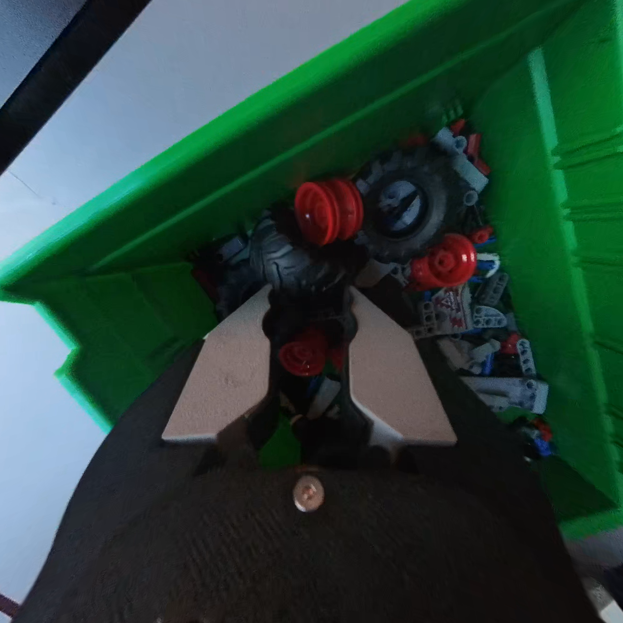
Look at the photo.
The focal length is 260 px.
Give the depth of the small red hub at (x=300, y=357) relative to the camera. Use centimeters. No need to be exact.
That's 16 cm.
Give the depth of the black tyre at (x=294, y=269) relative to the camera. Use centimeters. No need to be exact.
That's 12 cm.
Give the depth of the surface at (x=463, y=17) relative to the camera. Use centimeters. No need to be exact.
That's 6 cm.
